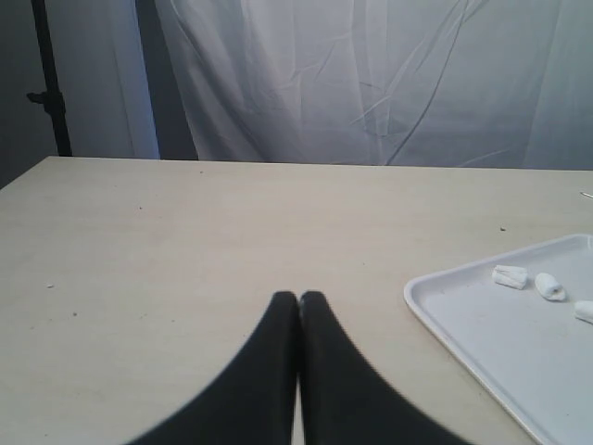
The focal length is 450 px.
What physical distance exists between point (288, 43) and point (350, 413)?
0.735 meters

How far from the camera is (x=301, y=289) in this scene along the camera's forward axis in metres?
0.427

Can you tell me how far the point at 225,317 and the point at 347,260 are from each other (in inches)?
5.62

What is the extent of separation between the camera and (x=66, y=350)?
1.180ft

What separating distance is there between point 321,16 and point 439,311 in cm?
50.4

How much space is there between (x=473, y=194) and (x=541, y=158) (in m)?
0.273

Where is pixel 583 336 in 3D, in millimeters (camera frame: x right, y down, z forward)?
(233, 108, 372)

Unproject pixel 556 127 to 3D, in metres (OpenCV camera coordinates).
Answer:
(0.433, -0.123, 0.764)

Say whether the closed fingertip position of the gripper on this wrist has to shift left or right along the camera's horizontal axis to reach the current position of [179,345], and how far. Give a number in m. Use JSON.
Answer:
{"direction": "left", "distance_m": 0.094}

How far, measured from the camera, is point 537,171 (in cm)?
67.3

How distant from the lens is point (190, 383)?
333mm

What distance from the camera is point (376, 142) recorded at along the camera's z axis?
31.76 inches

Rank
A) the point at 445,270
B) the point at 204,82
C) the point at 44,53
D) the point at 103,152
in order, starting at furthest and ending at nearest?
the point at 103,152 → the point at 204,82 → the point at 44,53 → the point at 445,270

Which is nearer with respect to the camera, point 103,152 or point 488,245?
point 488,245

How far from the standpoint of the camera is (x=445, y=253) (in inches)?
19.01

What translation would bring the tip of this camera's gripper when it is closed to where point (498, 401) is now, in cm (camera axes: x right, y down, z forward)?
(13.6, 10.3, 19.2)

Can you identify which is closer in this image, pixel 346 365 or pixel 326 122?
pixel 346 365

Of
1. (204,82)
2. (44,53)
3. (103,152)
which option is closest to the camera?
(44,53)

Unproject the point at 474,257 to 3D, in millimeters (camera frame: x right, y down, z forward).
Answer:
(187, 58, 476)

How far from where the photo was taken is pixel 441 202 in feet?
1.917

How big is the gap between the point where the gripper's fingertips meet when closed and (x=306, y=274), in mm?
330

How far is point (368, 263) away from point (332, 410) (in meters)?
0.405

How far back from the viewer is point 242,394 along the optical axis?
72 millimetres

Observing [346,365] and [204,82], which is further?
[204,82]

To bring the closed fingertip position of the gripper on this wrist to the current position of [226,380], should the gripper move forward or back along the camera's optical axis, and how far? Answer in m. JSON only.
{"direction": "back", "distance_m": 0.044}

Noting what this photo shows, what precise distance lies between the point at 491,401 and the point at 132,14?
2.697 ft

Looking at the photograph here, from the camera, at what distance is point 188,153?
0.950 meters
